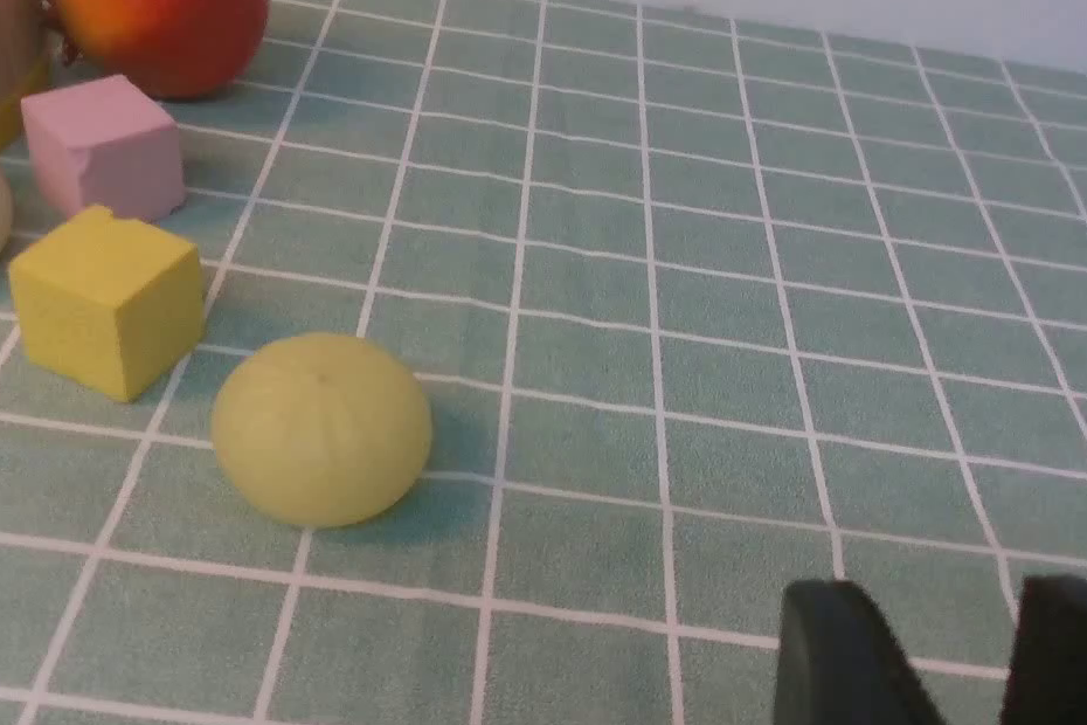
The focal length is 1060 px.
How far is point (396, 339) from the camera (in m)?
0.335
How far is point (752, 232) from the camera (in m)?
0.410
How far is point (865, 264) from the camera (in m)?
0.404
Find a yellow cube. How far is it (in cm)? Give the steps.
Pixel: (106, 296)
Opposite edges: (15, 258), (198, 341)
Span in pixels = sqrt((198 - 15)**2 + (341 - 258)**2) = 201 px
Physical span ~ 5.4 cm
Depth = focal length * physical span / span in pixels = 1060 * 5.4 / 201 = 28.5 cm
